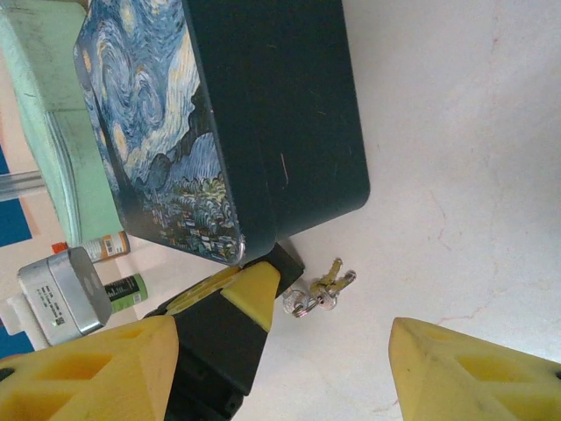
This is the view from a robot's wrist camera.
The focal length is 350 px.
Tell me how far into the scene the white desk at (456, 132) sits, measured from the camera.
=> 12.4 centimetres
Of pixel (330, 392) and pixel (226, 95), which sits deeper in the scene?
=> pixel (330, 392)
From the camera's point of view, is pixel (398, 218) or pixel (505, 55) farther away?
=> pixel (398, 218)
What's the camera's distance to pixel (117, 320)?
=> 74.5 centimetres
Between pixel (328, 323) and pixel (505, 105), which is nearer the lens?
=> pixel (505, 105)
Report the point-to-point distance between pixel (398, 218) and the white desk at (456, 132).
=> 4.5 centimetres
